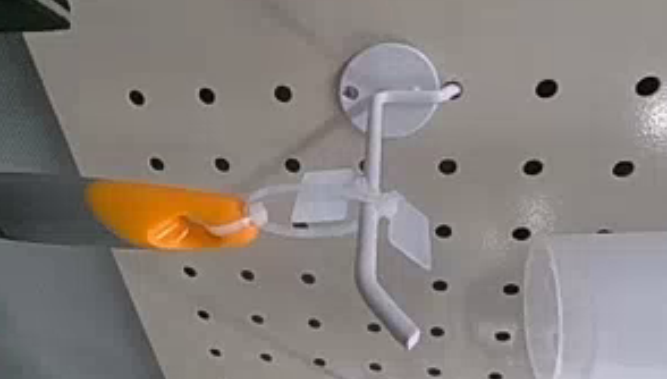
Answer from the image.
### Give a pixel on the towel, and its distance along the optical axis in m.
Not in the image.

### Report the point-to-point distance between the surface at (609,141) and the pegboard hook seen at (375,148). Report lengths in m.
0.086 m.

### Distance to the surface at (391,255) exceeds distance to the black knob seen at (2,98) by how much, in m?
Not in the image.

